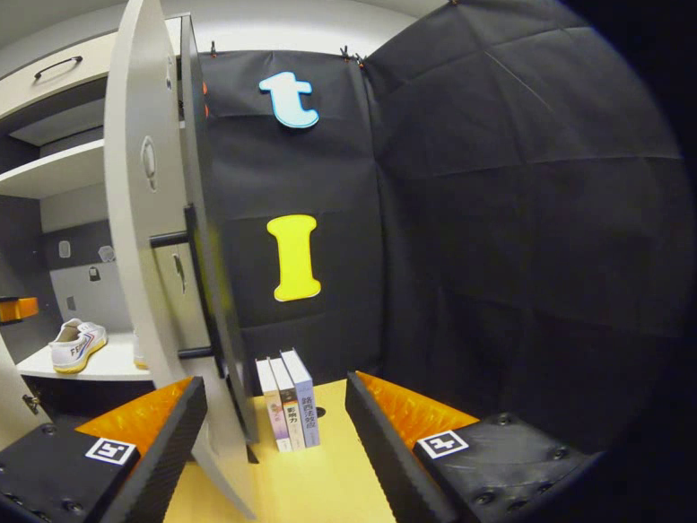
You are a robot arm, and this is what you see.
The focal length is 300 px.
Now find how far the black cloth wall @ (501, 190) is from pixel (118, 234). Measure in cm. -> The distance is about 76.1 centimeters.
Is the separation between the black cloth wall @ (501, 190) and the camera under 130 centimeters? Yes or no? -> Yes.
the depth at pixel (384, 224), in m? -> Its depth is about 1.095 meters.
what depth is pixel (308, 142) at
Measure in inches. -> Looks like 37.6 inches.
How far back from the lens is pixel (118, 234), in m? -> 0.125 meters.
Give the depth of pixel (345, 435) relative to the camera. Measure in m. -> About 0.667 meters from the camera.
